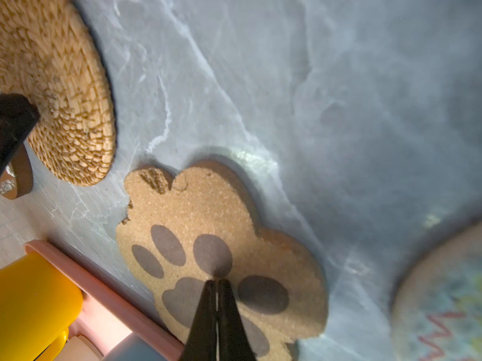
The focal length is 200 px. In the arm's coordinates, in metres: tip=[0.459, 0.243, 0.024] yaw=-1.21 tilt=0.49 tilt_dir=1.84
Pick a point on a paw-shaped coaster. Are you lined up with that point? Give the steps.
Paw-shaped coaster: at (192, 236)
Spot straight below the gripper: (226, 276)
Error right in the picture ≈ -0.015 m
Error up in the picture ≈ 0.024 m
Picture right, in the arm's axes = (cos(yaw), sin(yaw)) = (cos(-1.21), sin(-1.21)) = (0.353, -0.936)
Picture up, in the arm's axes = (-sin(yaw), cos(yaw)) = (0.936, 0.353)
Move = error right × picture right + error up × picture up = -0.015 × (0.353, -0.936) + 0.024 × (0.936, 0.353) = (0.017, 0.023) m
New position = tip + move = (0.459, 0.243) + (0.017, 0.023) = (0.476, 0.266) m
Length of the move = √(0.017² + 0.023²) = 0.029 m
Lined up (within 0.02 m)? 0.029 ≥ 0.02, so no
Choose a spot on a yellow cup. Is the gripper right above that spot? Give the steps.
Yellow cup: at (9, 315)
Spot straight below the gripper: (226, 276)
Error right in the picture ≈ -0.166 m
Error up in the picture ≈ -0.077 m
Picture right, in the arm's axes = (cos(yaw), sin(yaw)) = (cos(-1.21), sin(-1.21)) = (0.353, -0.936)
Picture up, in the arm's axes = (-sin(yaw), cos(yaw)) = (0.936, 0.353)
Move = error right × picture right + error up × picture up = -0.166 × (0.353, -0.936) + (-0.077) × (0.936, 0.353) = (-0.131, 0.128) m
New position = tip + move = (0.459, 0.243) + (-0.131, 0.128) = (0.328, 0.371) m
Length of the move = √((-0.131)² + 0.128²) = 0.183 m
Lined up (within 0.02 m)? 0.183 ≥ 0.02, so no
